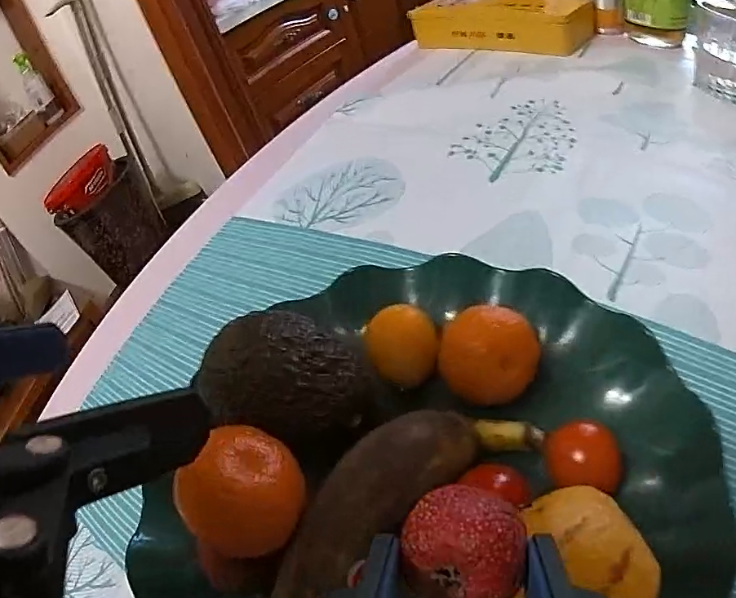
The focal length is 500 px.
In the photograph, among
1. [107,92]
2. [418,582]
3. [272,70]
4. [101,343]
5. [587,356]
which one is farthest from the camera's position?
[272,70]

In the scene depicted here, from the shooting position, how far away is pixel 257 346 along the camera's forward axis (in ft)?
0.611

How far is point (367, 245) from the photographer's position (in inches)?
11.88

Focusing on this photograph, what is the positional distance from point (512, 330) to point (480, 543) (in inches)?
3.99

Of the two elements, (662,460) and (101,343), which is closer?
(662,460)

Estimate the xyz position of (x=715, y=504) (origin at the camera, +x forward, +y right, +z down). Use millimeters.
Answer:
(126, 115, 64)

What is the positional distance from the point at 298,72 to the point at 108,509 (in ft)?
4.492

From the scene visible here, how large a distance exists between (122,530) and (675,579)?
25.7 centimetres

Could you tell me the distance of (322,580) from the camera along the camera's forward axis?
0.138 m

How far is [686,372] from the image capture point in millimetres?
186

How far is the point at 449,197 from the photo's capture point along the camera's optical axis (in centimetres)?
31.3

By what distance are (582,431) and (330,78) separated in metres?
1.525

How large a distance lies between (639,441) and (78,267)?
1516mm

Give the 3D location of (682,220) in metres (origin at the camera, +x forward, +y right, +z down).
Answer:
(0.249, 0.178, -0.056)

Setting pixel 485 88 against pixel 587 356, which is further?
pixel 485 88

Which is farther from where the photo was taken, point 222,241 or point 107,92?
point 107,92

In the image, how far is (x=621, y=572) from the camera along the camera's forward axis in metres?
0.100

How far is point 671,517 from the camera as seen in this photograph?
135mm

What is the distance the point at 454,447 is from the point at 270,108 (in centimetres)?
133.2

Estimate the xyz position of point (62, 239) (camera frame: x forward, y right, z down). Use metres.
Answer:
(1.266, -0.897, -0.226)

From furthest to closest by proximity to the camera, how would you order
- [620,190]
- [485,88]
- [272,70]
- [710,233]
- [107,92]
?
1. [272,70]
2. [107,92]
3. [485,88]
4. [620,190]
5. [710,233]

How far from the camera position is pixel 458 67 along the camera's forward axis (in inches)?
18.38

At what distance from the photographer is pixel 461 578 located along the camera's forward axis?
3.75 inches
